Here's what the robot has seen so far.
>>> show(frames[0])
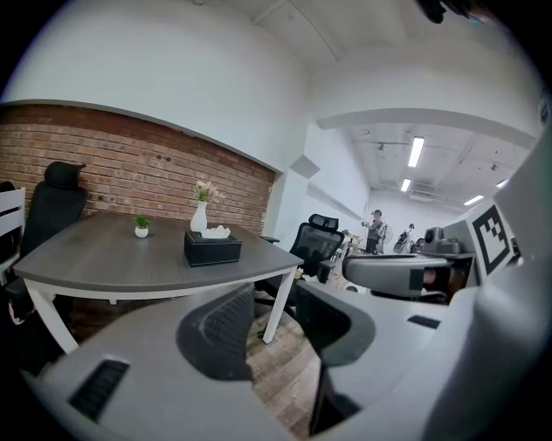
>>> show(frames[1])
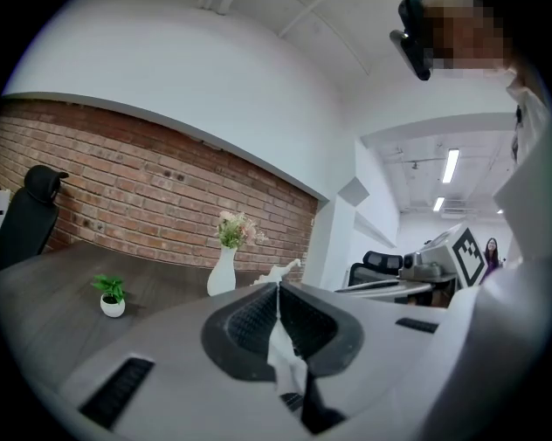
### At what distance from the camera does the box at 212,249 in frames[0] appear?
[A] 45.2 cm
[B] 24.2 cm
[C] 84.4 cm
[A]

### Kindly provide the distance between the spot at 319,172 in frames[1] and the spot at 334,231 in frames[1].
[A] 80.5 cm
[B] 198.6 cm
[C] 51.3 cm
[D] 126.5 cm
[C]

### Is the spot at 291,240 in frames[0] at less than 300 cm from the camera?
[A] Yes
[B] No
[A]

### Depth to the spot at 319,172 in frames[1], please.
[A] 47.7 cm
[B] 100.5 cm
[B]

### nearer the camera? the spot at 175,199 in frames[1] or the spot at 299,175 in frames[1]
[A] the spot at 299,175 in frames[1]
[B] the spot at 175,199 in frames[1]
[B]

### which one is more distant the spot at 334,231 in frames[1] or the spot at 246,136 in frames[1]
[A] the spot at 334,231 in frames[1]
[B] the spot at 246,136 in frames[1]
[A]

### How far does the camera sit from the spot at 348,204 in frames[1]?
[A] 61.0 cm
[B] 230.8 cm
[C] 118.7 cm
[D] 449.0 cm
[C]

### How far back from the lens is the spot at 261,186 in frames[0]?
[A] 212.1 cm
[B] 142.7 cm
[B]

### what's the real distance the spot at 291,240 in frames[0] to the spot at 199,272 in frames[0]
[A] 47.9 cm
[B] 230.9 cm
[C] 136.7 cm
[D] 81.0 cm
[C]

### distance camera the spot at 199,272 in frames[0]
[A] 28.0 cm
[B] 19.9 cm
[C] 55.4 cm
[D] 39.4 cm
[D]

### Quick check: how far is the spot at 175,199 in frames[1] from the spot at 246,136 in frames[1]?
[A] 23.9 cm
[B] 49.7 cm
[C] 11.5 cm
[B]

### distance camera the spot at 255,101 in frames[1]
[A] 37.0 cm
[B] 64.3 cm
[B]

